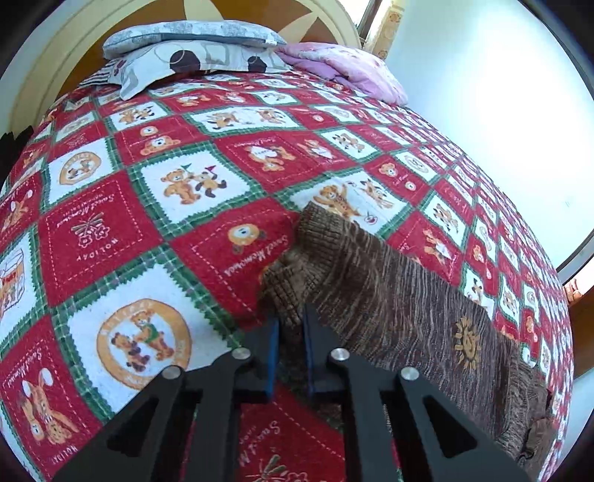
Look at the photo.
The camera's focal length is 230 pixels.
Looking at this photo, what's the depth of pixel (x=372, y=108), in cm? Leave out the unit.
54.6
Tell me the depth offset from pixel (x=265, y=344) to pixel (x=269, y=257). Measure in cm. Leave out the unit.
5.6
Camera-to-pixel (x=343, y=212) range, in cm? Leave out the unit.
19.4
